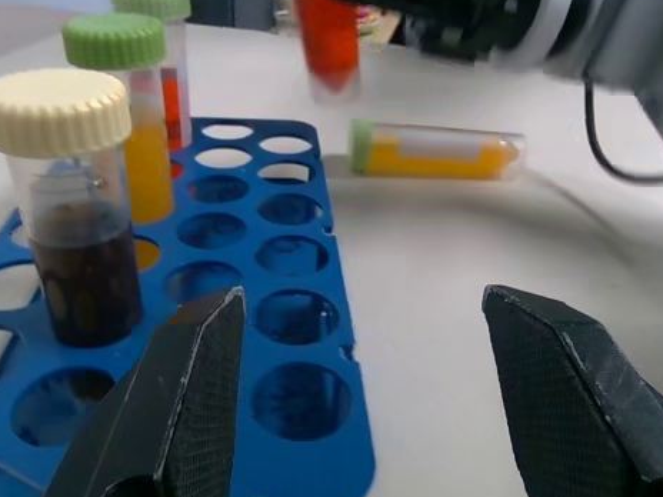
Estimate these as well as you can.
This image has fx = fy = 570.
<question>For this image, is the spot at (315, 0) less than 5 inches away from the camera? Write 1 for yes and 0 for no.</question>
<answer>0</answer>
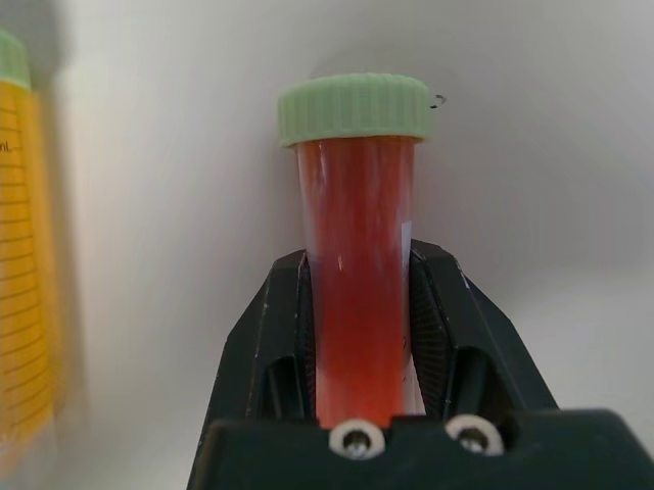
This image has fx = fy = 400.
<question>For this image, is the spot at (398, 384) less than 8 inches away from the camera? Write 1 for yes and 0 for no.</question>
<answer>1</answer>
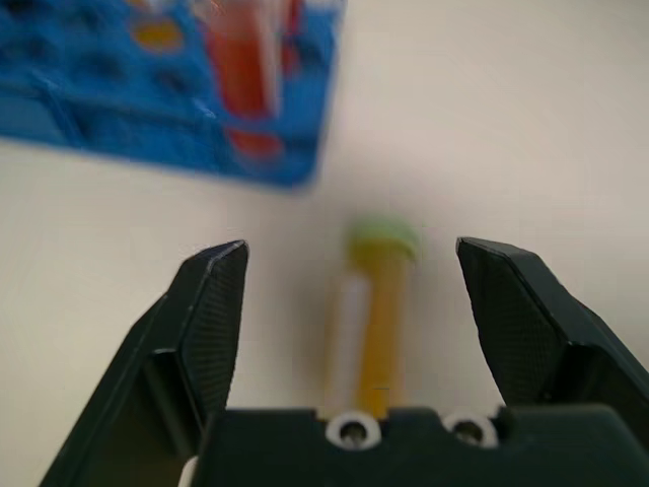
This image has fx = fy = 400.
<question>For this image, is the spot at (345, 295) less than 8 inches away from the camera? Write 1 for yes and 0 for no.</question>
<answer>1</answer>
